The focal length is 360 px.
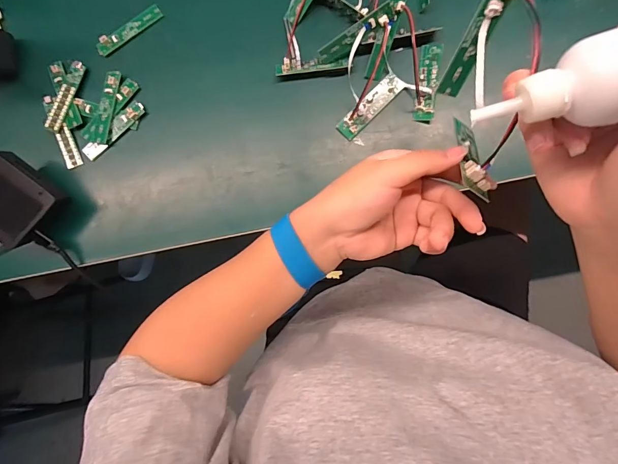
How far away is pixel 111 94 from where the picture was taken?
0.401 meters

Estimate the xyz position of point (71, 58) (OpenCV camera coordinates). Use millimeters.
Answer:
(-278, -204, 414)

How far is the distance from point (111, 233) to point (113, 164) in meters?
0.079

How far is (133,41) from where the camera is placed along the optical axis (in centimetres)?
41.2

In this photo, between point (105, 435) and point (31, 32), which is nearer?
point (105, 435)

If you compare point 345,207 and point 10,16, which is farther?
point 10,16

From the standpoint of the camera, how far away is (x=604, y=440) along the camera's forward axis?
21.3 cm

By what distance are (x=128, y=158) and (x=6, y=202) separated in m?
0.123

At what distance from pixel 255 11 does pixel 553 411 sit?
46.8 centimetres

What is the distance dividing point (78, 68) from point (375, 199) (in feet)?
1.297

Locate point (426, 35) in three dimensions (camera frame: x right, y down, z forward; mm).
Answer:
(126, -209, 373)

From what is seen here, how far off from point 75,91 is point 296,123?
259 mm

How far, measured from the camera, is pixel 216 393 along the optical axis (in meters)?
0.291

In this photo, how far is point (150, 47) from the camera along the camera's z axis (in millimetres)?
412

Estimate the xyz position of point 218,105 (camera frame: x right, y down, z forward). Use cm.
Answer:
(-10.5, -14.8, 41.3)

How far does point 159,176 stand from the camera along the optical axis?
1.321ft

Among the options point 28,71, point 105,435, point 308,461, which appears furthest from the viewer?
point 28,71

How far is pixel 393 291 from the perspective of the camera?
422mm

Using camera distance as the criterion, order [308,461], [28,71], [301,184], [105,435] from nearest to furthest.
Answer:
[308,461] → [105,435] → [301,184] → [28,71]

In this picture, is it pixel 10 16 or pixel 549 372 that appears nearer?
pixel 549 372

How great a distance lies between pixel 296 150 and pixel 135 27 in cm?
23.9

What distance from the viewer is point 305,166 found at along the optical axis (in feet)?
1.269

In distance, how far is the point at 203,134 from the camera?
1.340 ft
